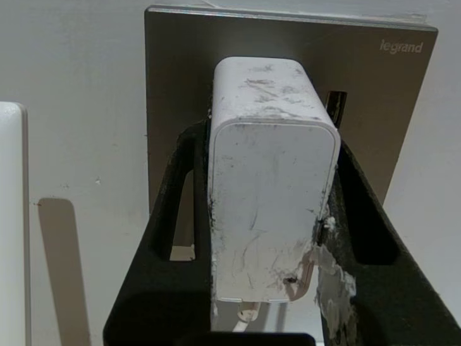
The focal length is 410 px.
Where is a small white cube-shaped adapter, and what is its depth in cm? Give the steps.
Position in the image: (274, 140)
Opposite edges: (209, 178), (331, 181)
Size in pixels = √((331 − 209)² + (181 − 178)²) = 122 px
Actual size ≈ 3.0 cm
Depth = focal length × actual size / size in pixels = 410 × 3.0 / 122 = 10.1 cm
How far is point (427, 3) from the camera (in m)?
0.141
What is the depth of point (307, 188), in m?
0.103
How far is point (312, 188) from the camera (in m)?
0.103
